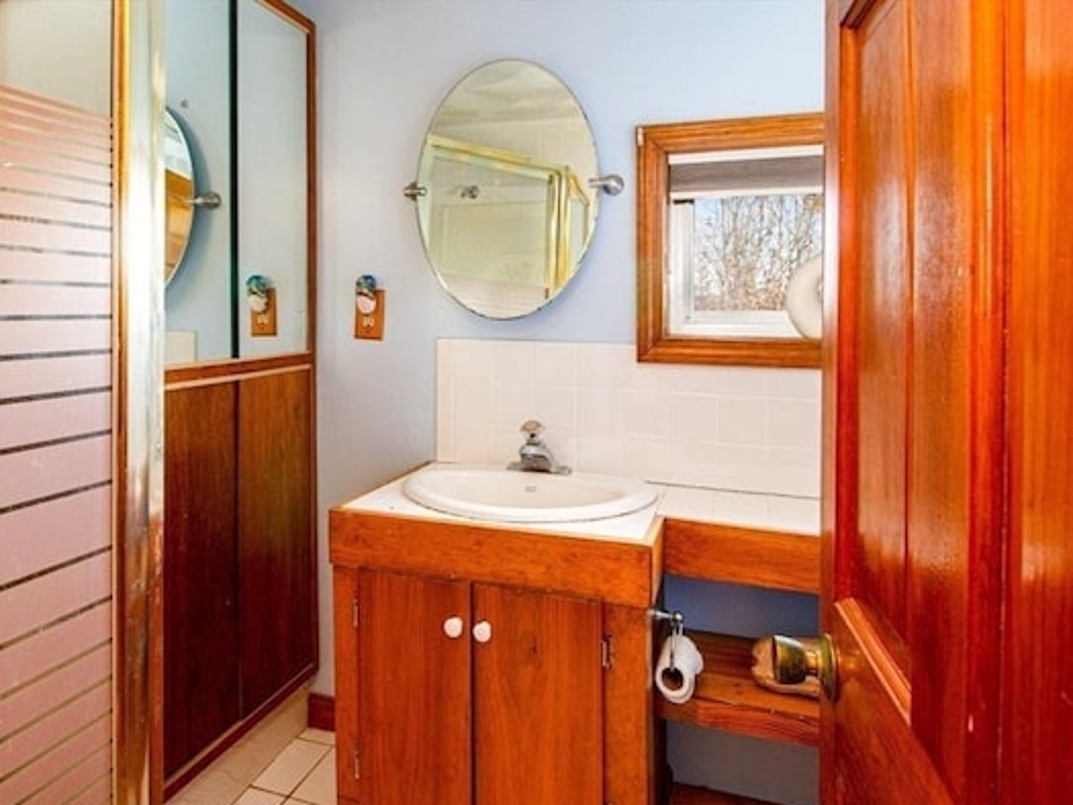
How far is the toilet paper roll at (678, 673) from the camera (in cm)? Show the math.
Edges: (689, 637), (667, 701)
True span ≈ 14.5 cm
Span in the image = √((689 - 667)² + (701 - 637)²) = 68 px
Focal length ≈ 820 px
Depth = focal length × true span / span in the image = 820 × 14.5 / 68 = 174.9 cm
